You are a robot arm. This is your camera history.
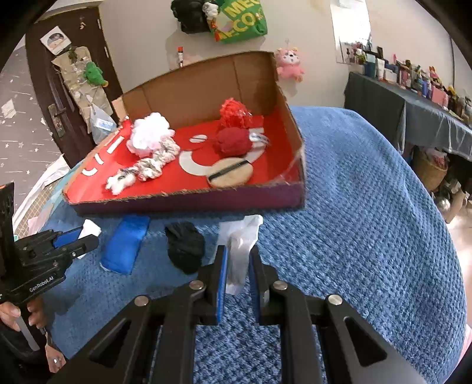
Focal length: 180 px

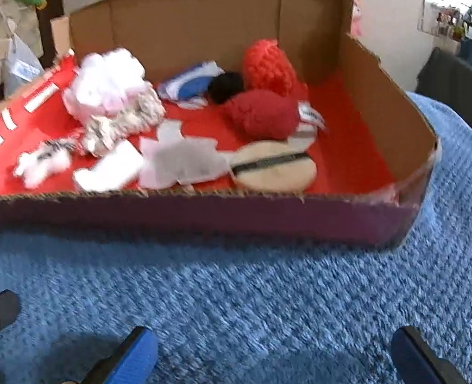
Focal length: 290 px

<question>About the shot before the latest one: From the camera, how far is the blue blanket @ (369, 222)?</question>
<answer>Roughly 138 mm.</answer>
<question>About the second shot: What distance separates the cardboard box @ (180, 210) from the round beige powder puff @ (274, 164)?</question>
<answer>Straight line: 73 mm.</answer>
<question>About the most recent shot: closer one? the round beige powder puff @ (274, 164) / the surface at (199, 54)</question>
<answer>The round beige powder puff @ (274, 164) is nearer the lens.</answer>
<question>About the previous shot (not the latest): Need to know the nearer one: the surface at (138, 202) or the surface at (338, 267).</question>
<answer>The surface at (338, 267), by the look of it.</answer>
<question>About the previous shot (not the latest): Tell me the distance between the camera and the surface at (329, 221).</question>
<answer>Maybe 151 mm.</answer>
